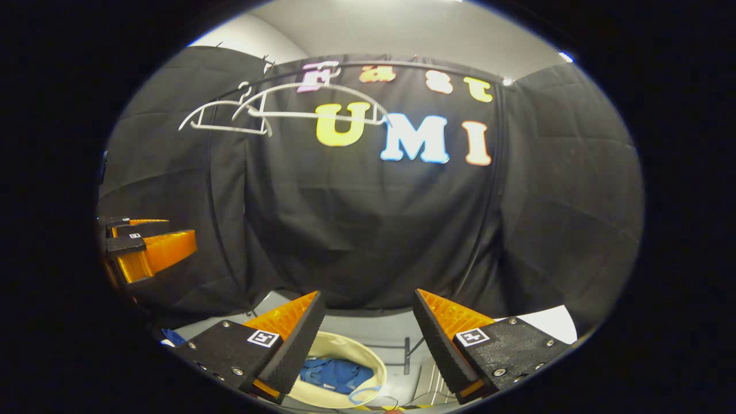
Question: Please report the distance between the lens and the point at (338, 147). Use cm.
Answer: roughly 89.5 centimeters

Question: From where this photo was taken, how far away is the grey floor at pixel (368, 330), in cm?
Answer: roughly 95.3 centimeters

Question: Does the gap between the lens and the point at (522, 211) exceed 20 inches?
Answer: yes

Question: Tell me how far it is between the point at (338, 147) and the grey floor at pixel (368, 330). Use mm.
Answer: roughly 1256 millimeters

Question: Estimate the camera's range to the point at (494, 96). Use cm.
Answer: roughly 75.6 centimeters

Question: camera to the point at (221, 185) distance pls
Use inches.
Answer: roughly 29.9 inches

